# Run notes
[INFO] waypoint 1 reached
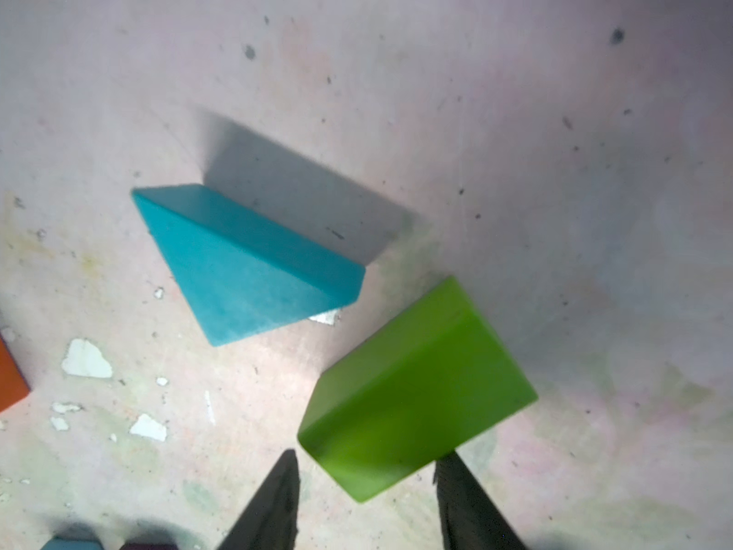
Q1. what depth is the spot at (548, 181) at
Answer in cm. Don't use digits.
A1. nine centimetres

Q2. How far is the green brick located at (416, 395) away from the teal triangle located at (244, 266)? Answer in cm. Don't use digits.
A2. five centimetres

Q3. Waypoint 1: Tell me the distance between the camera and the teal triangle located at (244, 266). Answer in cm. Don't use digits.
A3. seven centimetres

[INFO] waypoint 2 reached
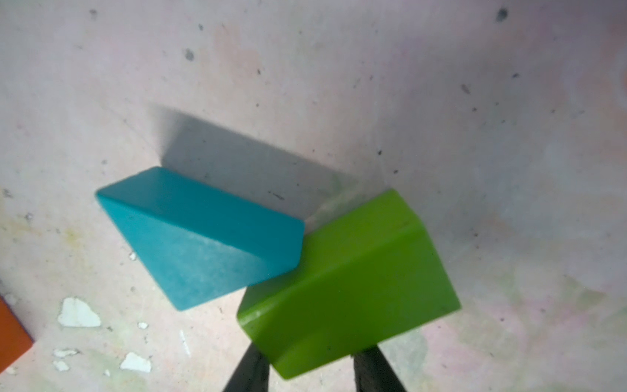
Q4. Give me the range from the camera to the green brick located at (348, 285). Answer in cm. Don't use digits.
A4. seven centimetres

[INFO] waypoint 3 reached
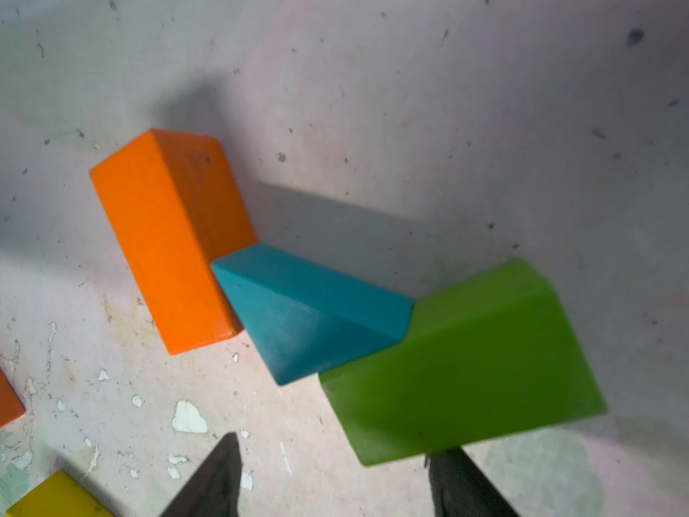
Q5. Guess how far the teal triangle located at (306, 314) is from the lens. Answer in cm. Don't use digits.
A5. nine centimetres

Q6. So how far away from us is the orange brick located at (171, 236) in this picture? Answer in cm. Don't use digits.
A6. nine centimetres

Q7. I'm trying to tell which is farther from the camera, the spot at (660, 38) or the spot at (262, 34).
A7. the spot at (262, 34)

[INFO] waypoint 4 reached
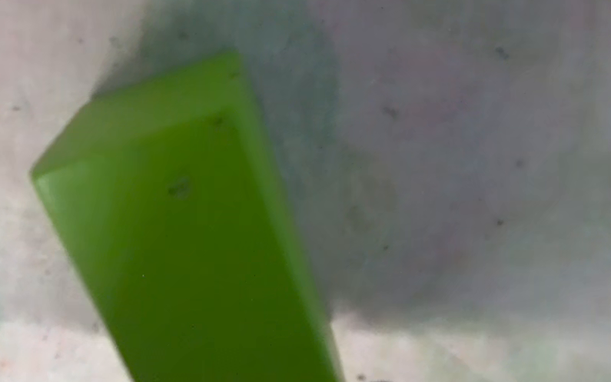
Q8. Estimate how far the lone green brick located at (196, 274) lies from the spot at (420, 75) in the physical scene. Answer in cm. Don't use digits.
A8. five centimetres

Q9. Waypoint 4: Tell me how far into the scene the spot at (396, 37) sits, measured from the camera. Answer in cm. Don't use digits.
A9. nine centimetres

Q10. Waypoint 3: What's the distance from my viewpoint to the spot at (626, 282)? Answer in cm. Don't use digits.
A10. nine centimetres

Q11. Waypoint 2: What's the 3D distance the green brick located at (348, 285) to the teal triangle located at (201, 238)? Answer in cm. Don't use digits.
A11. four centimetres

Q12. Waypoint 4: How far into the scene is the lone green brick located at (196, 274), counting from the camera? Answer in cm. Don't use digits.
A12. seven centimetres

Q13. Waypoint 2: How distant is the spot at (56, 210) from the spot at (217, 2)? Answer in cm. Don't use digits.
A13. ten centimetres

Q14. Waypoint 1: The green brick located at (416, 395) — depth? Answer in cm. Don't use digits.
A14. eight centimetres

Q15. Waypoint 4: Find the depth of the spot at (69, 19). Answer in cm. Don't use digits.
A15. eight centimetres

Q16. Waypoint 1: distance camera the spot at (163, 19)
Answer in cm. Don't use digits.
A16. nine centimetres

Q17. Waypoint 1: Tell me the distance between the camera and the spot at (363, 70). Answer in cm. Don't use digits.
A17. nine centimetres

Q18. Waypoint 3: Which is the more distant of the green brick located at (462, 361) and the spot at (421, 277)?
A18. the spot at (421, 277)

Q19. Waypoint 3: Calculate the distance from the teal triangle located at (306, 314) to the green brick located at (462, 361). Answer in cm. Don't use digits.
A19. four centimetres

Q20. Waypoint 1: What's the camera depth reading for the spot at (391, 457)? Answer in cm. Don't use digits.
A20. nine centimetres

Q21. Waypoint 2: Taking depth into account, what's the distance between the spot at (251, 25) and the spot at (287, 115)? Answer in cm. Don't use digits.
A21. three centimetres

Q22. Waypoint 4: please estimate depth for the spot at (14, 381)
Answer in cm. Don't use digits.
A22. eleven centimetres

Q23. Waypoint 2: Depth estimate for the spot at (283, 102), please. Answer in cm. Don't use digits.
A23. eight centimetres

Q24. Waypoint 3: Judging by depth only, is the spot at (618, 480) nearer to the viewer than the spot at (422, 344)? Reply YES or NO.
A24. NO

